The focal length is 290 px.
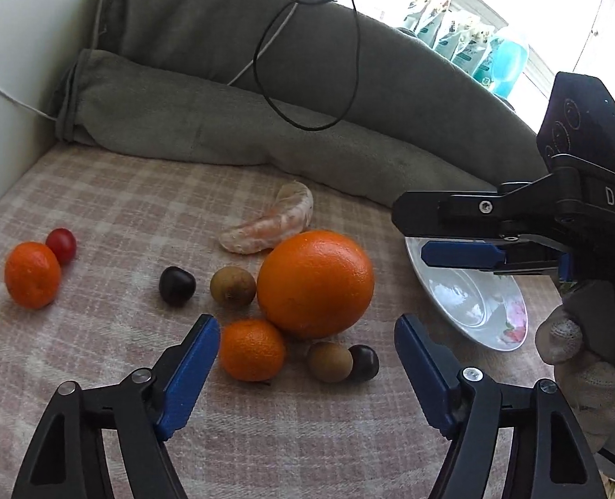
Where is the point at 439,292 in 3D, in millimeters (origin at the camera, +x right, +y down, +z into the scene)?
(131, 43, 258)

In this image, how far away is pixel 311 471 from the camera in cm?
11.9

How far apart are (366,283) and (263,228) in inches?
3.54

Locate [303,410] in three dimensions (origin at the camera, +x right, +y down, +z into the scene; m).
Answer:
(-0.002, 0.092, 0.144)

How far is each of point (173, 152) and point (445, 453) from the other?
35.0cm

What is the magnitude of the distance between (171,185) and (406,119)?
277 mm

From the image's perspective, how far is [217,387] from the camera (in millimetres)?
137

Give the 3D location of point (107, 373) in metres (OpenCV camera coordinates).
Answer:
(-0.107, 0.067, 0.114)

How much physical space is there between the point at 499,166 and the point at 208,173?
0.411 meters

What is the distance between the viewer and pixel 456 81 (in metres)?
0.272

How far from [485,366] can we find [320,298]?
0.197 m

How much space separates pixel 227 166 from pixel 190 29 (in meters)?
0.166

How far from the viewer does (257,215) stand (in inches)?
9.72

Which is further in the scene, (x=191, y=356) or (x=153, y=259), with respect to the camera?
(x=153, y=259)

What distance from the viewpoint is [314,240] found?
15.8 centimetres

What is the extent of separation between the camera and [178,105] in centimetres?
24.3

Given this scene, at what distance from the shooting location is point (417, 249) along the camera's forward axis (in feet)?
0.889

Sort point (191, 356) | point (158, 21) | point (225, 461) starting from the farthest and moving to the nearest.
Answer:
point (158, 21) > point (225, 461) > point (191, 356)

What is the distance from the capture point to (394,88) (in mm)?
283

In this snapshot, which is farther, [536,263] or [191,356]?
[536,263]

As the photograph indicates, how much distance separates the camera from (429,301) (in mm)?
253

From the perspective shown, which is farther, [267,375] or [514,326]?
[514,326]

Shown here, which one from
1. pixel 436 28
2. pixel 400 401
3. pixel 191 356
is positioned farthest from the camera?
pixel 436 28
